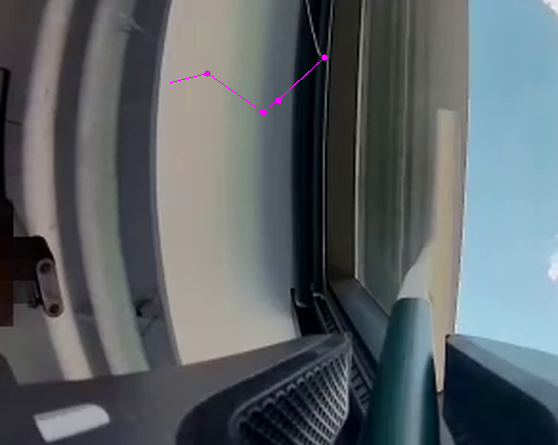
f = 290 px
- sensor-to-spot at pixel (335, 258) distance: 49 cm
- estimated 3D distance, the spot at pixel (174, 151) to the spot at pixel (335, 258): 34 cm
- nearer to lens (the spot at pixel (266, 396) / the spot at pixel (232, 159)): The spot at pixel (266, 396)
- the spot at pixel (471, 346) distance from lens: 7 cm
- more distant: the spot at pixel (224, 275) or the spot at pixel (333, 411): The spot at pixel (224, 275)
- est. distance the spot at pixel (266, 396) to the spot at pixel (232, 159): 51 cm
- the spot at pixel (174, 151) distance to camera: 54 cm
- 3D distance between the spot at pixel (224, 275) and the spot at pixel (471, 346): 54 cm
